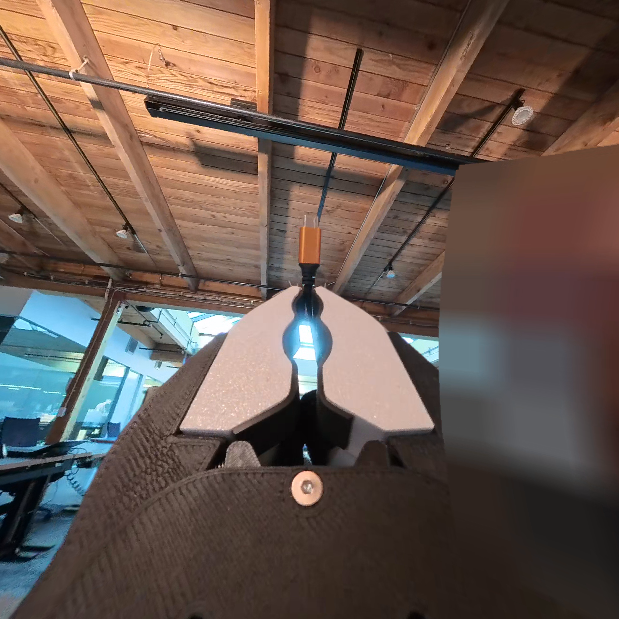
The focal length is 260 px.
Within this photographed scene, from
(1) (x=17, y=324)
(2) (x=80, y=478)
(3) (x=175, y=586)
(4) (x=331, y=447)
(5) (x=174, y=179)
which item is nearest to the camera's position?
(3) (x=175, y=586)

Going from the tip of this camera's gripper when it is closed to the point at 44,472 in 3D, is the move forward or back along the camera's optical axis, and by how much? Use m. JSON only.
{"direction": "forward", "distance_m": 1.841}

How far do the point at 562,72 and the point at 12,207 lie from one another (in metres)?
5.862

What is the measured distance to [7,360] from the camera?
405.6 centimetres

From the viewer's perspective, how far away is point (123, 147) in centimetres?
226.7

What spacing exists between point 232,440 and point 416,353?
0.199 ft

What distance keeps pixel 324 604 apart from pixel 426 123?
2.521m

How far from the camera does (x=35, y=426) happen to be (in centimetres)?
306.3

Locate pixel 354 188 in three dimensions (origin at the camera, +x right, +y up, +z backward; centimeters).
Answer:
(48.2, 129.7, -278.2)

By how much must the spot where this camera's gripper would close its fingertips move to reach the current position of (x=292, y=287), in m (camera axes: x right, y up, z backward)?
(-0.007, 0.001, 0.023)

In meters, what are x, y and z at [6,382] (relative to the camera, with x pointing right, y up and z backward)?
(-4.735, -1.138, -4.064)

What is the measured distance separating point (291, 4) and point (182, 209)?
2286 millimetres

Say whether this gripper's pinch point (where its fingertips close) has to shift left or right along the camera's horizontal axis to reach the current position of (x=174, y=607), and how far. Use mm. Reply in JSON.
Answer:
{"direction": "left", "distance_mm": 19}

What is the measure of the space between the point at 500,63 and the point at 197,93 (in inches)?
87.99

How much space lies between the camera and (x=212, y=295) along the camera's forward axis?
4.637 metres

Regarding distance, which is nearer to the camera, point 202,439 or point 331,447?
point 202,439

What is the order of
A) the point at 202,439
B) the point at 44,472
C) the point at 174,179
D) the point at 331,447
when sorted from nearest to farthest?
the point at 202,439
the point at 331,447
the point at 44,472
the point at 174,179

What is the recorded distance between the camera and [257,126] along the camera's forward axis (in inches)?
73.60

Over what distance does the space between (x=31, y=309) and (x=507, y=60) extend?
6.679 m

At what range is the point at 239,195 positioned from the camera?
9.803 feet

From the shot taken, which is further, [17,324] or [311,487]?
[17,324]

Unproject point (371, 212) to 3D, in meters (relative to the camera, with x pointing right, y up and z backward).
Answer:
(0.701, 1.090, -2.932)

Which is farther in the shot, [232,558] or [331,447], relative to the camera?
[331,447]

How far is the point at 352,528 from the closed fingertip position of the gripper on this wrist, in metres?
0.110

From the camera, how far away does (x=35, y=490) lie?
2.325 metres

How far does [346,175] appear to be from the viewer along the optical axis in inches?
104.21

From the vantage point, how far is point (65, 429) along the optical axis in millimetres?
3608
